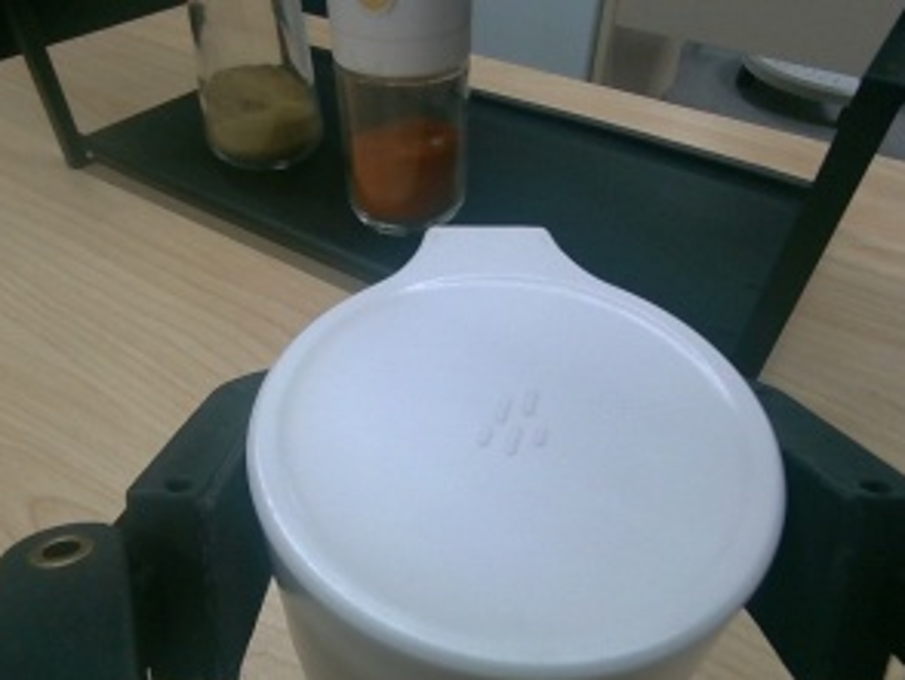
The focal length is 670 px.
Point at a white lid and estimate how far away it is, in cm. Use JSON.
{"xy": [518, 481], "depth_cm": 6.9}
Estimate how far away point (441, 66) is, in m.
0.272
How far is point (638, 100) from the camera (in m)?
0.533
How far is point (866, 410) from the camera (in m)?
0.283
